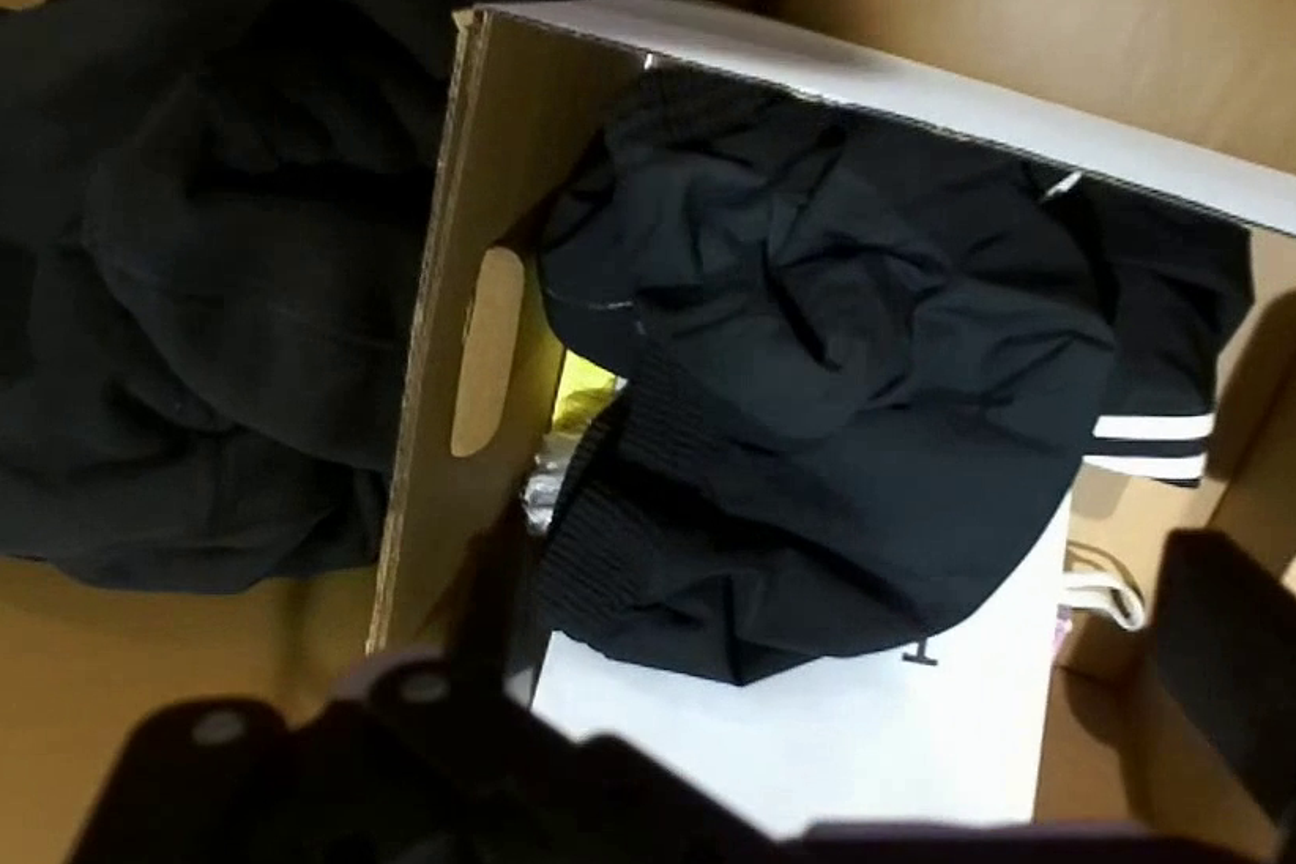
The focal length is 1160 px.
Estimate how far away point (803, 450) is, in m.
0.507
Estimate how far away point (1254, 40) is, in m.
0.606
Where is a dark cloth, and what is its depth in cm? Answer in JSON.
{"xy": [812, 268], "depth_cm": 47.1}
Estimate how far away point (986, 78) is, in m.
0.632
